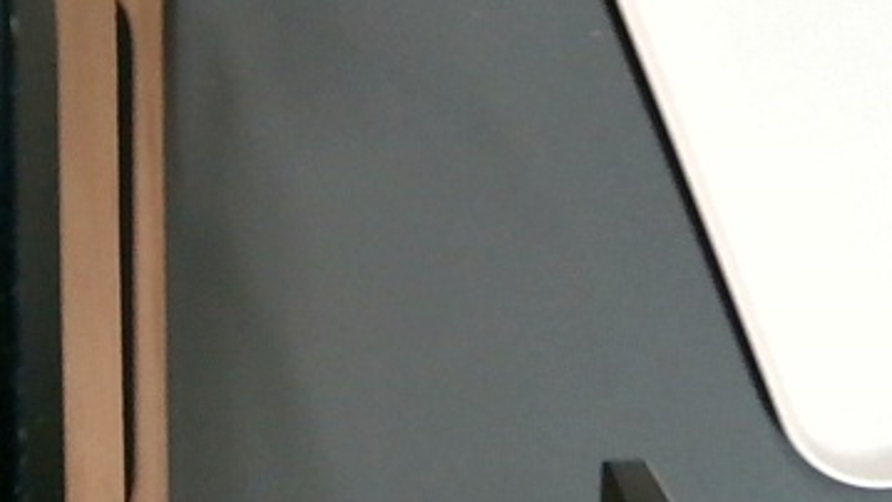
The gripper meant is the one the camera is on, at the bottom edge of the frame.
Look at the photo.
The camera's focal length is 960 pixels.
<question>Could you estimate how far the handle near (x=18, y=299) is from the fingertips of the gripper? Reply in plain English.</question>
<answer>Close to 58 mm.</answer>
